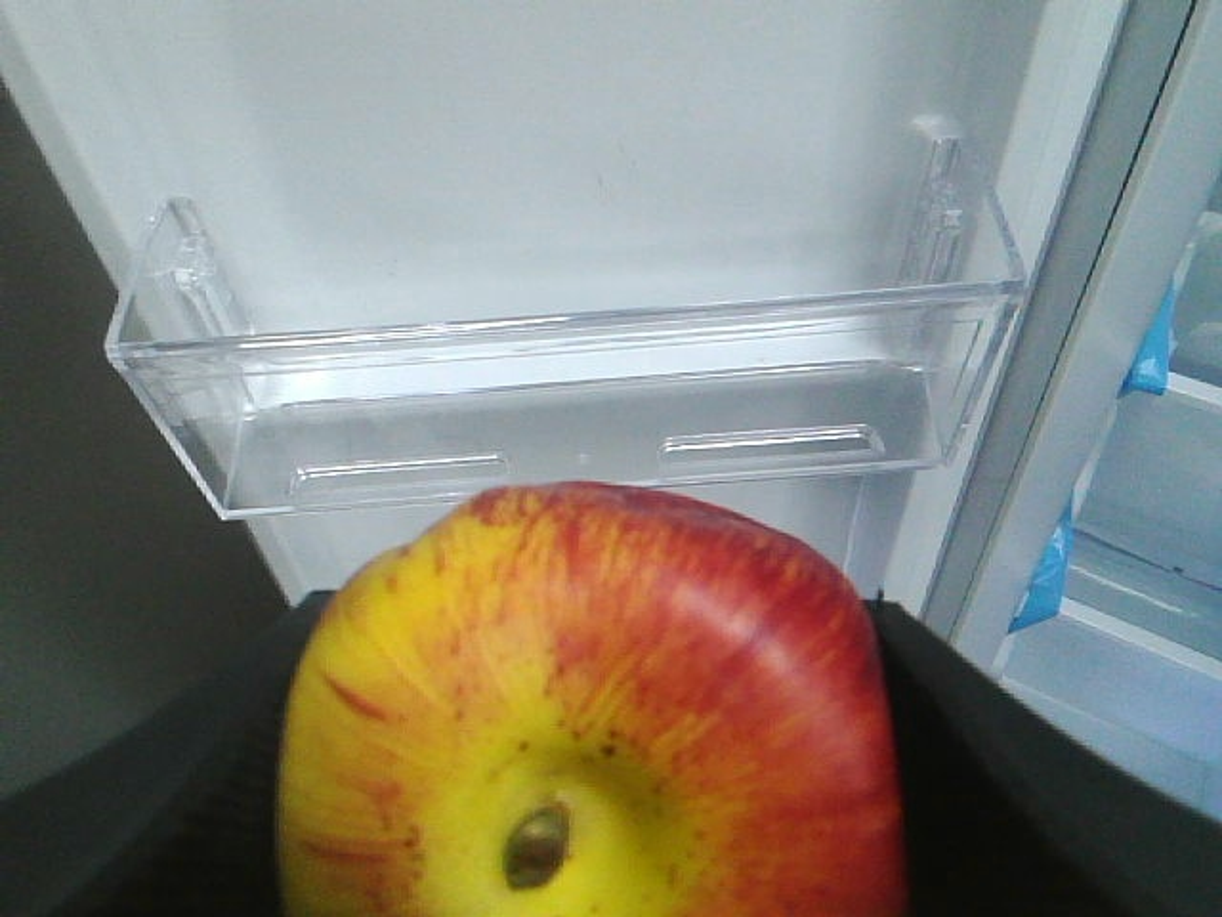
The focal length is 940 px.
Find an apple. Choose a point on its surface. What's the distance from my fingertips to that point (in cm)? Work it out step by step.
Where the fingertips would meet: at (613, 664), depth ≈ 12.0 cm
Apple: at (600, 698), depth ≈ 9.1 cm
Ahead = object depth - fingertip depth = 9.1 - 12.0 = -2.9 cm
Right of the fingertips ≈ -0.1 cm
Down from the fingertips ≈ -0.4 cm
Straight-line distance = sqrt(ahead^2 + right^2 + down^2) = sqrt((-2.9)^2 + (-0.1)^2 + (-0.4)^2) = 2.9 cm
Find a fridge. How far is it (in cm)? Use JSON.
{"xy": [825, 268], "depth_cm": 35.7}
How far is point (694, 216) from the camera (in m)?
0.340
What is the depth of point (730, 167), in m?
0.325
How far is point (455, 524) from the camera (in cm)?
9.8
